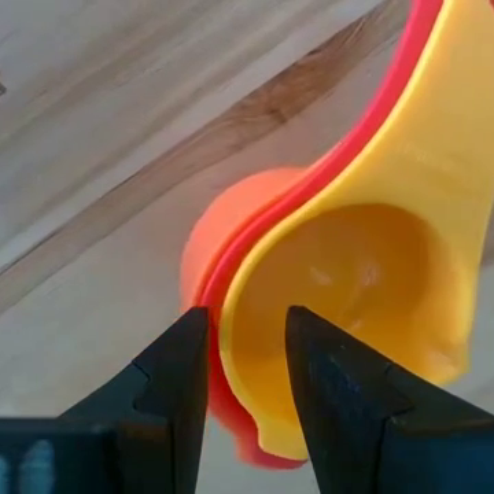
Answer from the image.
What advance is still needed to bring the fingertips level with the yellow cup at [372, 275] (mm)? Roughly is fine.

28

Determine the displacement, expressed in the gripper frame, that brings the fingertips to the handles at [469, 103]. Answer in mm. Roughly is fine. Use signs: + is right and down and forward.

[50, -53, 12]

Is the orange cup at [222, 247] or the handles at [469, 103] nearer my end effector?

orange cup

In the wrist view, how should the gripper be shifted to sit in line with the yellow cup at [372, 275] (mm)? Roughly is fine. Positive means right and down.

[39, -2]

